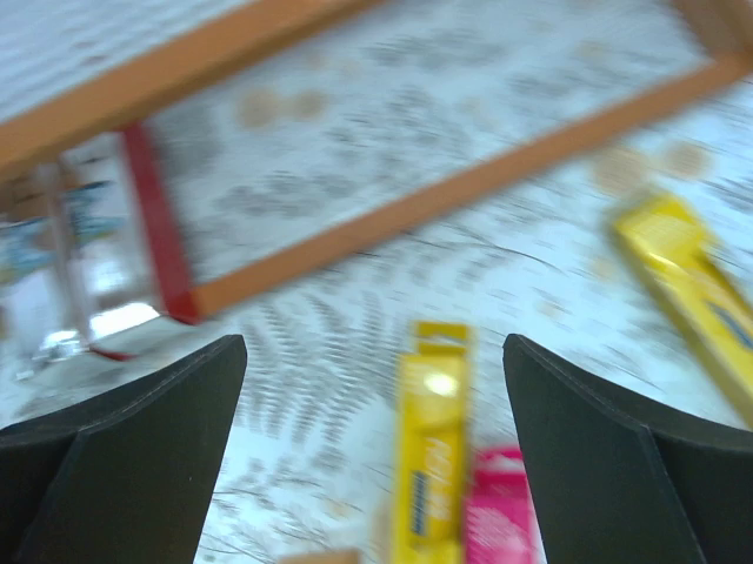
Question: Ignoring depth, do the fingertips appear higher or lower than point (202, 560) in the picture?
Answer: higher

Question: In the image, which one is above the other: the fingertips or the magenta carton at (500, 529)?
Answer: the fingertips

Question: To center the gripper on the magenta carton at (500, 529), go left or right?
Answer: right

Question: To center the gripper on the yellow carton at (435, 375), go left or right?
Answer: right

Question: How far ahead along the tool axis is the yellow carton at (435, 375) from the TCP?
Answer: 47 millimetres

